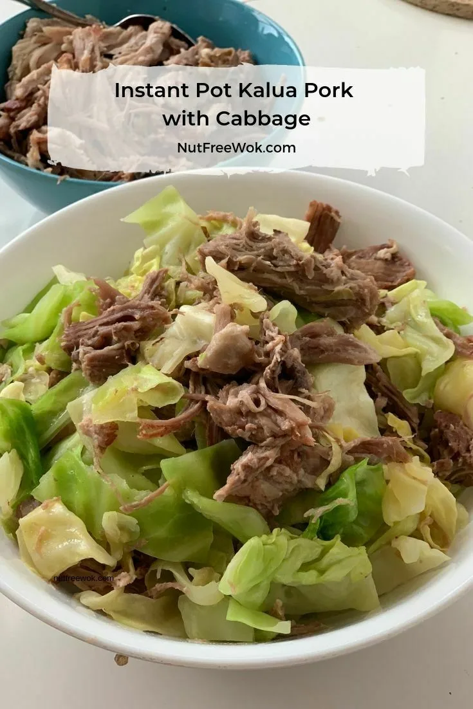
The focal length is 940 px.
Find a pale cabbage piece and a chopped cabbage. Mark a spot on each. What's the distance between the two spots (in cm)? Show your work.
Pale cabbage piece: pixel (298, 574), depth ≈ 37.0 cm
Chopped cabbage: pixel (152, 518), depth ≈ 37.9 cm
Difference across the image ≈ 6.2 cm
Depth difference = 37.9 - 37.0 = 0.9 cm
Total distance = sqrt(difference across the image^2 + depth difference^2) = sqrt(6.2^2 + 0.9^2) = 6.3 cm
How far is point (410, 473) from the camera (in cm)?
39.0
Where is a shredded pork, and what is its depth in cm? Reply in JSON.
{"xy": [296, 273], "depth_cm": 42.2}
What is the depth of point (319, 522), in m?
0.381
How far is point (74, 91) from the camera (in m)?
0.577
